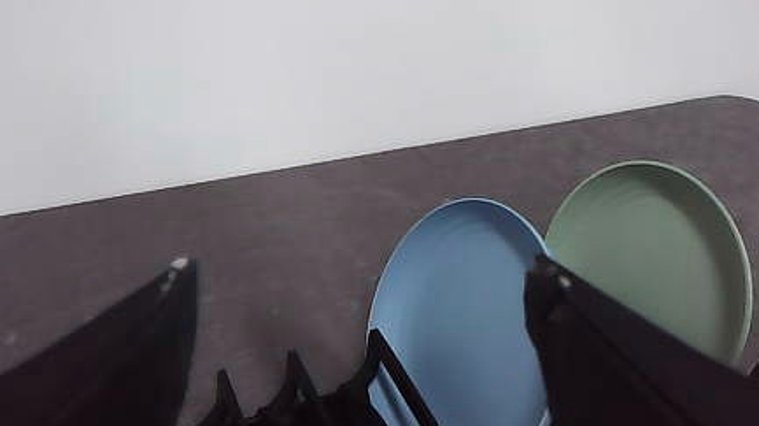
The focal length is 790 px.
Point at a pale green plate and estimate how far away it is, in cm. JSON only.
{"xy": [654, 260], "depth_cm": 63.9}
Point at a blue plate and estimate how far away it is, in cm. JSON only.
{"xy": [465, 340], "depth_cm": 59.2}
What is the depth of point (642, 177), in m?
0.652
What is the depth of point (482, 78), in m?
1.023
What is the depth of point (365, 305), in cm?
74.2
